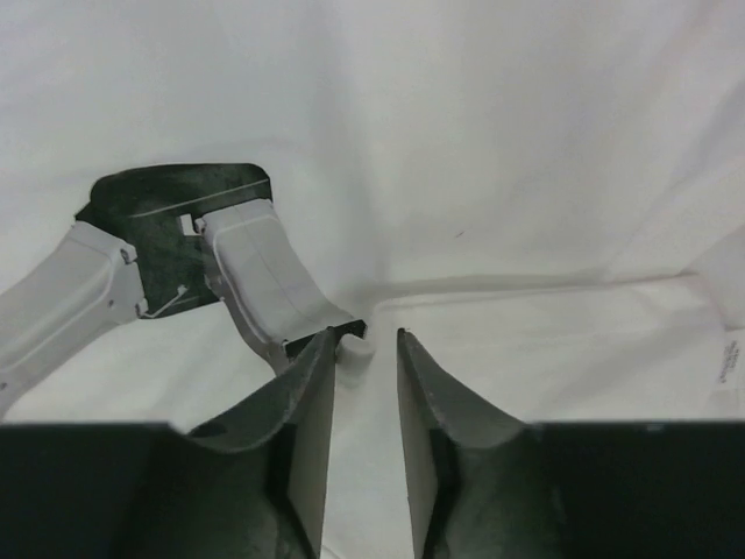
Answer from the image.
(1) What is the lateral distance, with direction, from the gripper tips to the white cloth at (446, 144)?
Solution: 1.3 inches right
(2) How much more must the gripper move forward for its fingers to be level with the white cloth at (446, 144)?
Solution: 3.1 inches
